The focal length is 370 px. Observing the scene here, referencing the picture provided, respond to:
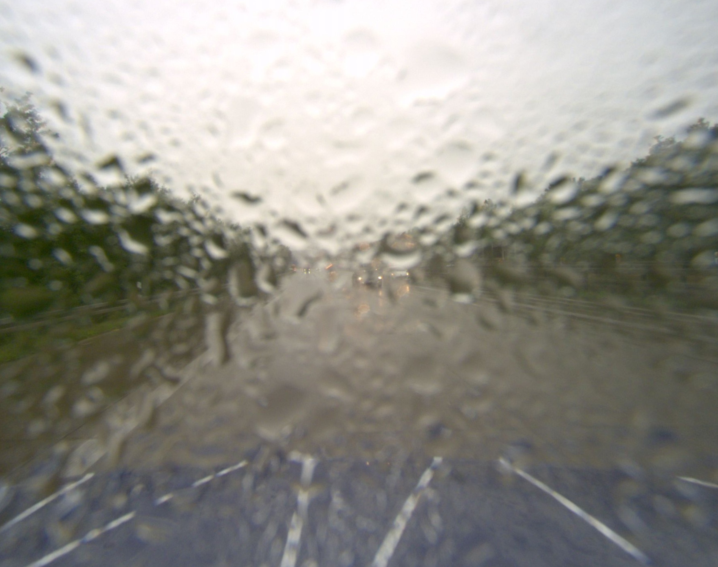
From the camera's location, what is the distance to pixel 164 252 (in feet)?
78.9

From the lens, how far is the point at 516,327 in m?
9.40

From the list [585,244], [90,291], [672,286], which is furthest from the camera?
[585,244]

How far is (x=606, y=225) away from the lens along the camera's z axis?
1945 inches

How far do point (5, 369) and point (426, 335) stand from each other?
825cm

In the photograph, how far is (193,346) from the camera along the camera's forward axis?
809 cm

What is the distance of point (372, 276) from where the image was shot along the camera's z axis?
2823cm

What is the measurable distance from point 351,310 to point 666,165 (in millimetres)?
50241

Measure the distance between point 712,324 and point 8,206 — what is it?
68.7 ft

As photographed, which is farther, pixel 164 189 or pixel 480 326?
pixel 164 189

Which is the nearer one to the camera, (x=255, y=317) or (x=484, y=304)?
(x=255, y=317)

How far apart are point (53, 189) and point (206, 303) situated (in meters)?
9.63

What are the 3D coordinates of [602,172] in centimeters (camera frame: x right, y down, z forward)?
(3986, -1862, 6740)

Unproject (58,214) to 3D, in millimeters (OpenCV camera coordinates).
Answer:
(-13272, -3000, 14679)

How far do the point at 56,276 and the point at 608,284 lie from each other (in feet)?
71.6

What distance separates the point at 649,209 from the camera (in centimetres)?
4558

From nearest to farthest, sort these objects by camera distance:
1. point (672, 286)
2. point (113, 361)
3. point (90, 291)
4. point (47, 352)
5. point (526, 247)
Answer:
point (113, 361), point (47, 352), point (672, 286), point (90, 291), point (526, 247)

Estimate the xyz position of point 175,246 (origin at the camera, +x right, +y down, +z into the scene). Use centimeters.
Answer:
(-1424, -284, 2680)

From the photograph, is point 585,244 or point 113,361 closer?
point 113,361

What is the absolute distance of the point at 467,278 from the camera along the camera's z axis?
28545 millimetres

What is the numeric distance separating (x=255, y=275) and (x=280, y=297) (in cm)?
4408

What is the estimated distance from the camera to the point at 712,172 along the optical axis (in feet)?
133

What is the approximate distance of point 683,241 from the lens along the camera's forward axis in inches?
1569
